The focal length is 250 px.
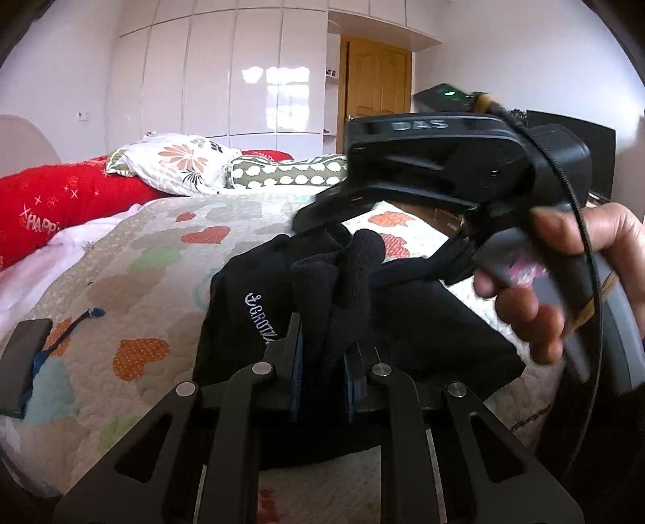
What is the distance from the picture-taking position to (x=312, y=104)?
1928 millimetres

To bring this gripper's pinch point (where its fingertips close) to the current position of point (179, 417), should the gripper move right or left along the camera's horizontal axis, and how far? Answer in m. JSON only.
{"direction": "left", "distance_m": 0.038}

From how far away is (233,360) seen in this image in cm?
14.3

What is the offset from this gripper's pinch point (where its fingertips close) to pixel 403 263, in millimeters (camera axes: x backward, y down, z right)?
(-60, -35, 67)

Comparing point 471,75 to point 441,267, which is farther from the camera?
point 471,75

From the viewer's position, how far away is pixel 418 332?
0.201m

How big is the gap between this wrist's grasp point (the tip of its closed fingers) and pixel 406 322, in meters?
0.117

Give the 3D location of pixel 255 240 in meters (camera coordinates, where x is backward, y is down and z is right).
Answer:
(-0.403, -0.040, -0.106)

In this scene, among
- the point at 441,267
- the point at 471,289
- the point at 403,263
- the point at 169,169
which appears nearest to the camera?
the point at 441,267

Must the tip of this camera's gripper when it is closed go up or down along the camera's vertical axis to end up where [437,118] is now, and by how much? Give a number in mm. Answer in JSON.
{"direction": "up", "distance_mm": 94}

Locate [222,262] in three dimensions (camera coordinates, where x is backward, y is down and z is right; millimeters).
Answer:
(-329, -2, -135)

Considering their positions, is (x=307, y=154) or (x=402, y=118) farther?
(x=307, y=154)

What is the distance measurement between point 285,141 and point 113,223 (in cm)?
187.3

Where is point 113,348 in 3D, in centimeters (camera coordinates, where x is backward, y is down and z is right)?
(-16.7, 8.1, -19.8)

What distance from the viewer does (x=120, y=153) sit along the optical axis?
1.744ft

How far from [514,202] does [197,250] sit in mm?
394

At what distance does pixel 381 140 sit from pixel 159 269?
33.9 cm

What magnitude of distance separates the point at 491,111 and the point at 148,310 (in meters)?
0.327

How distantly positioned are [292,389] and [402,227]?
43.6 centimetres

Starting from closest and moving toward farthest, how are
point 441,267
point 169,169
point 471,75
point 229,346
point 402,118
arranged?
point 402,118, point 229,346, point 441,267, point 169,169, point 471,75

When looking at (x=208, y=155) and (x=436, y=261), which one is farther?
(x=208, y=155)

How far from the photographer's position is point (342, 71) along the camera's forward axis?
2259 mm

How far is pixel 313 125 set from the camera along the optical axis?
6.654 feet

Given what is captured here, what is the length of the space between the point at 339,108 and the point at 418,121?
297.8 cm

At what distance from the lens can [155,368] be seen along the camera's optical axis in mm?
160

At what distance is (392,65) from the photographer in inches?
91.17

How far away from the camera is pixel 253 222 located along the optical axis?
480 mm
